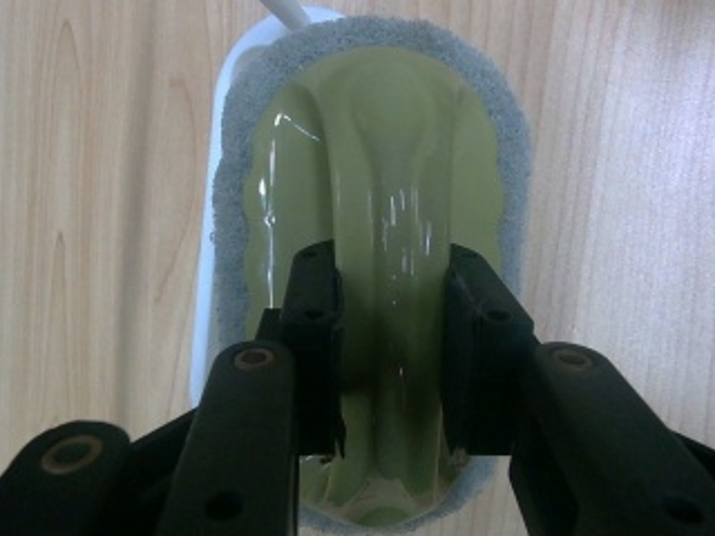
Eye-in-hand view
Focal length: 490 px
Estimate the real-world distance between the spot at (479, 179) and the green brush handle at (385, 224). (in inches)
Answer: Approximately 1.0 inches.
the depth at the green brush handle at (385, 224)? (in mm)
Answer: I'd estimate 91 millimetres.
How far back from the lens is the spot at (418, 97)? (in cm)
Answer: 9.3 centimetres from the camera.
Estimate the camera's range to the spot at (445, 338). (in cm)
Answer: Maybe 9.1 centimetres.
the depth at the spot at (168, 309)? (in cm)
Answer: 21.4 centimetres from the camera.
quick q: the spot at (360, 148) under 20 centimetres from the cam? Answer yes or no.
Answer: Yes.
